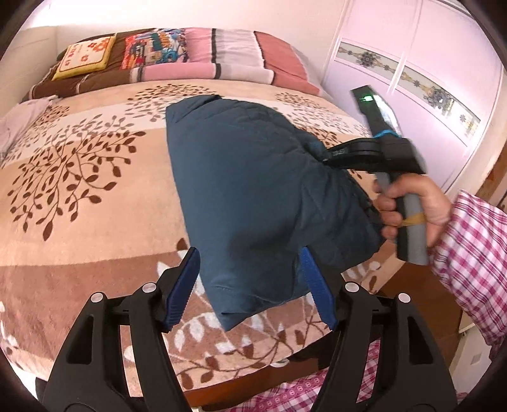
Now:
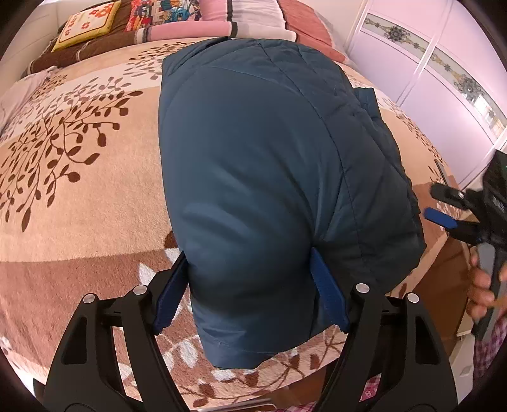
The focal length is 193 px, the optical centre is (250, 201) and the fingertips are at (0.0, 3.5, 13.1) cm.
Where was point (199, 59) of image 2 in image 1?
[199, 113]
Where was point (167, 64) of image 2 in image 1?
[171, 113]
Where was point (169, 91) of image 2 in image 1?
[176, 137]
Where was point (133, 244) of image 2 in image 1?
[152, 248]
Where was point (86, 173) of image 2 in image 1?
[106, 197]
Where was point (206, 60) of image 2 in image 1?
[205, 116]
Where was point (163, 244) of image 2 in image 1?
[176, 247]
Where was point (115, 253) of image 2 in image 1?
[138, 255]
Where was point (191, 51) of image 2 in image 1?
[192, 105]
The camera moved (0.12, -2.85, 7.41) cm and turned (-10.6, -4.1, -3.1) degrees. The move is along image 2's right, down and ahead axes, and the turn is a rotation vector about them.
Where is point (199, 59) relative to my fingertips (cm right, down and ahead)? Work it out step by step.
Same point in image 1: (199, 113)
Lens distortion: too large to triangulate
Estimated depth ~ 15.3 cm
Right of the camera ~ -5.2 cm
Down from the camera ~ -14.6 cm
From the fingertips = (right, down, depth) - fingertips = (-5.2, -14.6, 15.3) - (0.0, 3.5, 13.1) = (-5.2, -18.1, 2.2) cm
Is that point where the fingertips would close? no
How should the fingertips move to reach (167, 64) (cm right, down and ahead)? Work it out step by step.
Same point in image 1: (171, 113)
Lens distortion: too large to triangulate
Estimated depth ~ 19.2 cm
Right of the camera ~ -11.0 cm
Down from the camera ~ -18.4 cm
From the fingertips = (right, down, depth) - fingertips = (-11.0, -18.4, 19.2) - (0.0, 3.5, 13.1) = (-11.0, -21.9, 6.1) cm
Is that point where the fingertips would close? no
